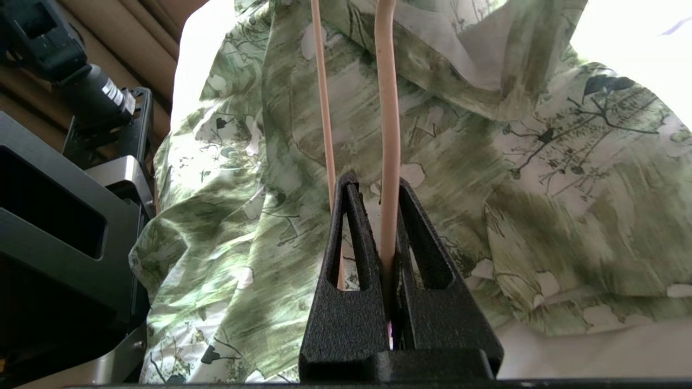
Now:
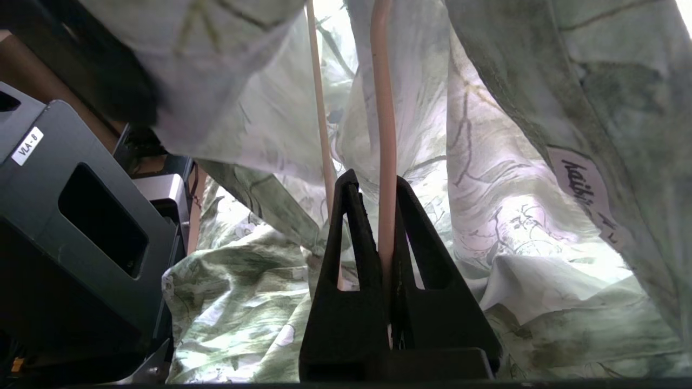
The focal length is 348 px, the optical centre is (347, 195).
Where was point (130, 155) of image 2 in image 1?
[81, 148]
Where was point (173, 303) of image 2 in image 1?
[144, 277]
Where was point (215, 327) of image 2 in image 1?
[180, 286]
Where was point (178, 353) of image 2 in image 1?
[150, 319]
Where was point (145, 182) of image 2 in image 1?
[98, 170]
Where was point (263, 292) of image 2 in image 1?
[223, 242]
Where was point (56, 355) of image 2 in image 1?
[36, 348]
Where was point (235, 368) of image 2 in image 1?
[204, 319]
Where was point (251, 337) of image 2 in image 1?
[216, 287]
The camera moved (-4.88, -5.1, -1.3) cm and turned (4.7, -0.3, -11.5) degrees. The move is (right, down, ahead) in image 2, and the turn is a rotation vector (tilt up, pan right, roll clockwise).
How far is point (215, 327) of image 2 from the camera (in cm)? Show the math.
Match in image 1: (180, 286)
Lens distortion: small
With the camera's turn undone = (180, 286) rotated by (-4.7, 0.3, 11.5) degrees = (161, 281)
Shift in x = 161 - 215 = -54 px
Pixels from centre = 161 - 347 = -186 px
Depth = (focal length * move right - pixels from centre * move ahead) / shift = (348 * (-4.88) - (-186) * (-1.3)) / (-54) = (-1698.24 - 241.8) / (-54) = -1940.04 / (-54) = 35.9 cm
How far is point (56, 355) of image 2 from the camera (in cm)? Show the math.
Match in image 1: (36, 348)
Lens distortion: small
With the camera's turn undone = (36, 348) rotated by (-4.7, 0.3, 11.5) degrees = (1, 314)
Shift in x = 1 - 56 = -55 px
Pixels from centre = 1 - 347 = -346 px
Depth = (focal length * move right - pixels from centre * move ahead) / shift = (348 * (-4.88) - (-346) * (-1.3)) / (-55) = (-1698.24 - 449.8) / (-55) = -2148.04 / (-55) = 39.1 cm
